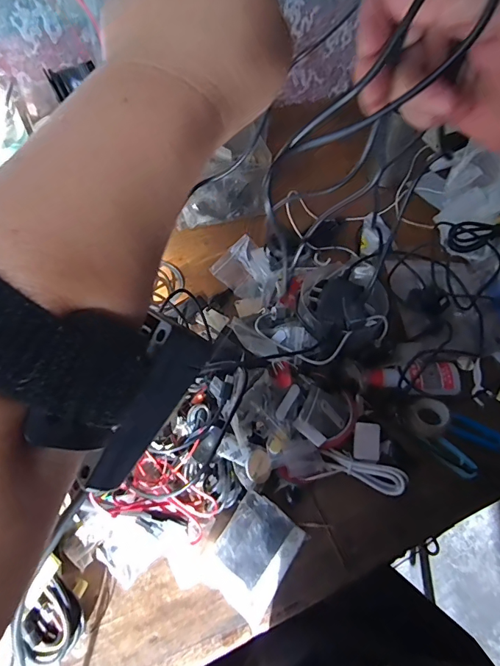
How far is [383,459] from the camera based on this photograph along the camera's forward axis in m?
0.412

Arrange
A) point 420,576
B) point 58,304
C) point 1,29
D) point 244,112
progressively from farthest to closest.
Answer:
point 420,576 > point 1,29 > point 244,112 > point 58,304

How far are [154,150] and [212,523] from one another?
1.105ft

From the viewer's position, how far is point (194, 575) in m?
0.351

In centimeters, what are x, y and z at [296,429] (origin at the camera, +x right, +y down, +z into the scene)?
(4.6, 9.5, 41.2)

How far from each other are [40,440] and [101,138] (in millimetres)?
80

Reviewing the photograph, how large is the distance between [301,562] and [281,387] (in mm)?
157

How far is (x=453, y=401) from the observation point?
1.497ft

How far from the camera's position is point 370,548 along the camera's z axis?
0.374 metres

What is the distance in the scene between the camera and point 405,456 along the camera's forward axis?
41.8 cm

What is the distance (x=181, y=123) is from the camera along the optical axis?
126mm

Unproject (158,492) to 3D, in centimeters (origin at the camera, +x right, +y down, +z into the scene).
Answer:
(-8.0, 13.9, 36.6)

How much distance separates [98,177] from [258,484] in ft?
1.110

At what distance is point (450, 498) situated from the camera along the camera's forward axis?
39.8 cm

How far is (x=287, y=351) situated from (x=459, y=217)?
0.377 m

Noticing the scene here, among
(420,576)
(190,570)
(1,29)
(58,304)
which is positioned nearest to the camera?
(58,304)

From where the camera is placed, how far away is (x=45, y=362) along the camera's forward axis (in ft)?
0.319

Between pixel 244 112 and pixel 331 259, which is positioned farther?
pixel 331 259

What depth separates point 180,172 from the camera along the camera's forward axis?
0.127 metres

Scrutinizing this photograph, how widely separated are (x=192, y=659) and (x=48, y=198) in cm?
36.3

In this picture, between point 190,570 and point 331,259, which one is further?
point 331,259

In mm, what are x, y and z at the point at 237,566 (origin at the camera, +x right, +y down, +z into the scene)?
(-10, 194, 348)

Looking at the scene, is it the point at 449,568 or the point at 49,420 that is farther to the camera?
the point at 449,568
